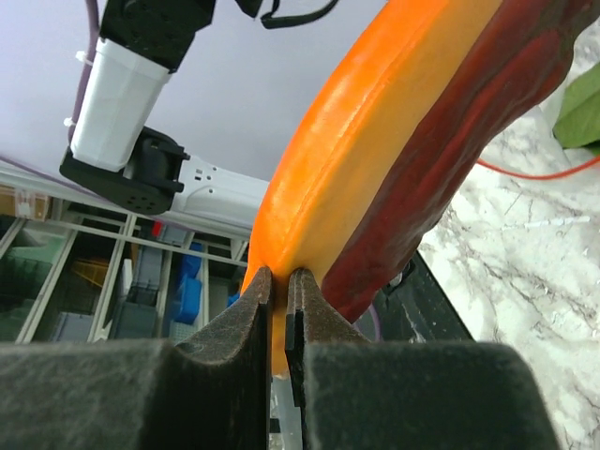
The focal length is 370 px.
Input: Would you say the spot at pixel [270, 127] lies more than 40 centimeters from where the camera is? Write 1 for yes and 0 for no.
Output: 1
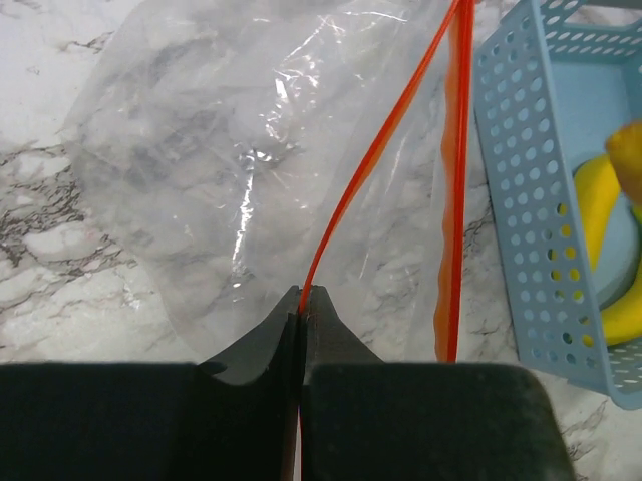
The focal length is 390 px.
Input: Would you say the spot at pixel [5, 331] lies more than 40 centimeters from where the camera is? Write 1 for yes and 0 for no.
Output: 0
